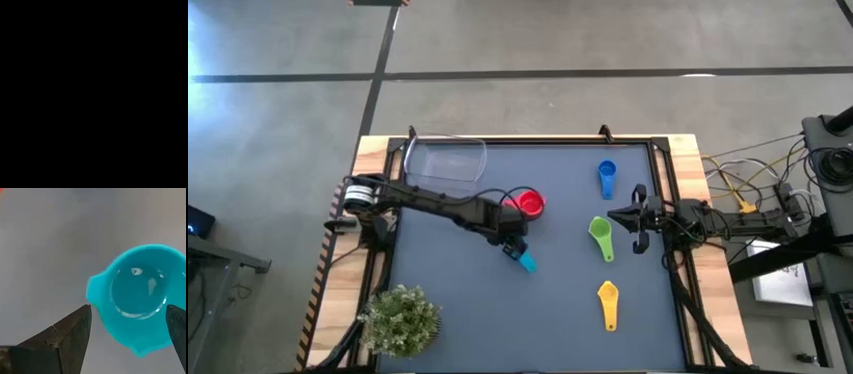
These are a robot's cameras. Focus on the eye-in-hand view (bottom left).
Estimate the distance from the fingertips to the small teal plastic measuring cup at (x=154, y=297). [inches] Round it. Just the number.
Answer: 2
